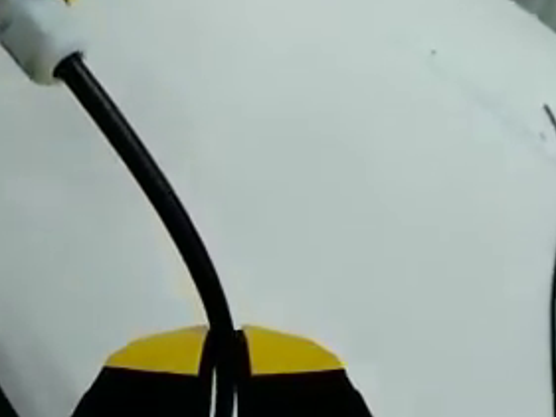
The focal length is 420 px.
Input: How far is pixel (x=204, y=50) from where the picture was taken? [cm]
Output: 40.4 centimeters
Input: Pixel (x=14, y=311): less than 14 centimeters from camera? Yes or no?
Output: no
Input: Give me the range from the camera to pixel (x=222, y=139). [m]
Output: 0.340 meters
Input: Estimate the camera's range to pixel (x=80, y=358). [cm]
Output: 21.4 centimeters
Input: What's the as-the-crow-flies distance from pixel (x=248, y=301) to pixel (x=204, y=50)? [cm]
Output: 26.7 centimeters
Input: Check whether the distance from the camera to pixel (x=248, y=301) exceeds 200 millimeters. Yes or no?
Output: yes
